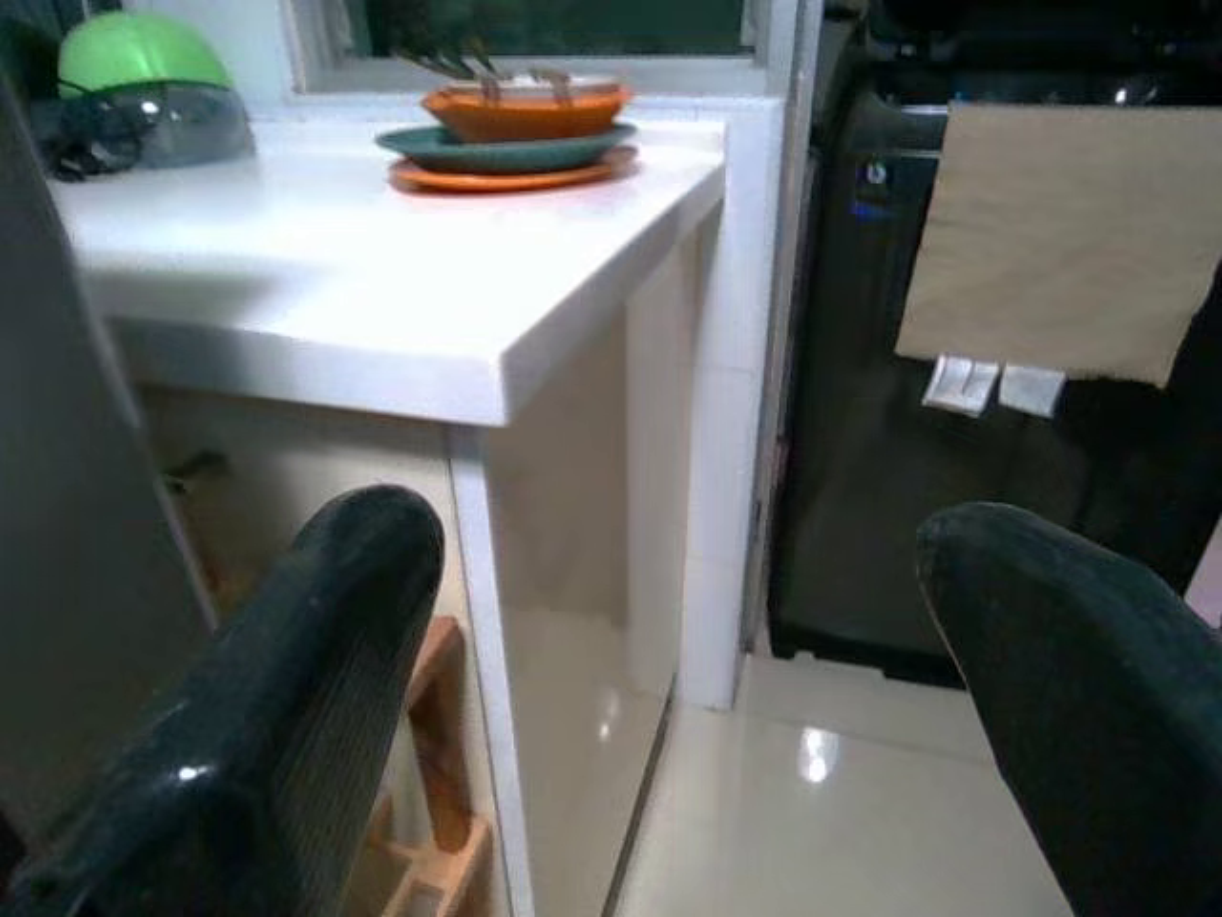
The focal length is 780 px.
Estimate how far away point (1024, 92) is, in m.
0.891
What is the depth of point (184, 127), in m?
0.807
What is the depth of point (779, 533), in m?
1.151
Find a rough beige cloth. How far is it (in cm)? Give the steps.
Position in the image: (1070, 230)
Endpoints: (1053, 367), (1077, 107)
Size in pixels = sqrt((1077 - 1053)**2 + (367 - 107)**2) = 261 px
Actual size ~ 27.7 cm
Distance = focal length * actual size / size in pixels = 780 * 27.7 / 261 = 82.8 cm
